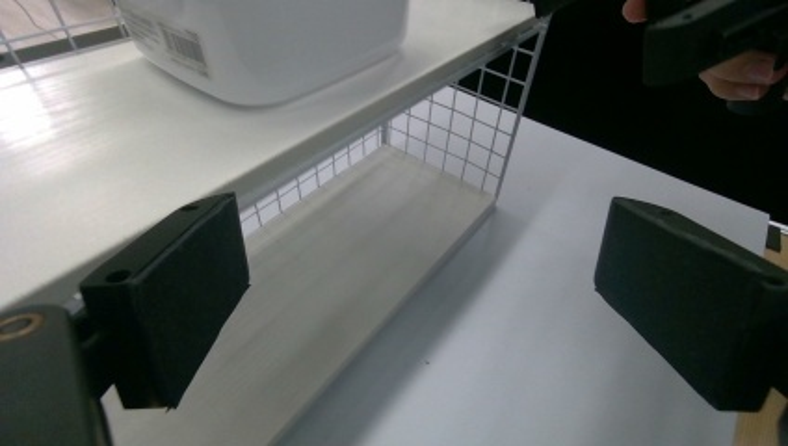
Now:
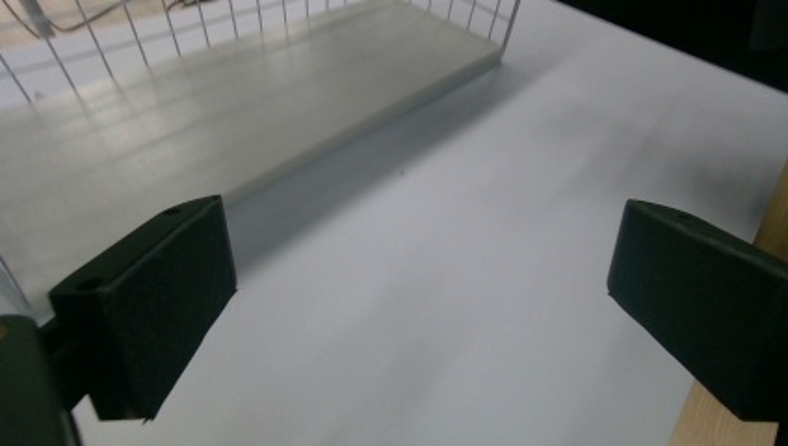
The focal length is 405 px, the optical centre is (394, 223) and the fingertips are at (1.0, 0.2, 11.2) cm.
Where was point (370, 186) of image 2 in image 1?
[401, 382]
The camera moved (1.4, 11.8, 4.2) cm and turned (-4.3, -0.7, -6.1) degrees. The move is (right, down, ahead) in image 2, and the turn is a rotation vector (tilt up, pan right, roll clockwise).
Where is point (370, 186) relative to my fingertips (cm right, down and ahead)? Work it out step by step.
In image 1: (401, 382)
Lens distortion: small
With the camera's turn undone = (401, 382) rotated by (4.3, 0.7, 6.1) degrees = (391, 348)
Disparity in y = 348 - 186 = 162 px
Pixels from centre = 348 - 223 = 125 px
Depth = (focal length * move down - pixels from centre * move ahead) / disparity = (405 * 11.8 - 125 * 4.2) / 162 = (4779 - 525) / 162 = 4254 / 162 = 26.3 cm
Right of the camera = (x - centre x) * depth / focal length = (370 - 394) * 26.3 / 405 = -1.6 cm
Down from the camera = (y - centre y) * depth / focal length = (186 - 223) * 26.3 / 405 = -2.4 cm
Offset = (right, down, depth) - fingertips = (-1.6, -2.4, 26.3) - (1.0, 0.2, 11.2) = (-2.6, -2.6, 15.1) cm
Would the fingertips close on that exact spot? no
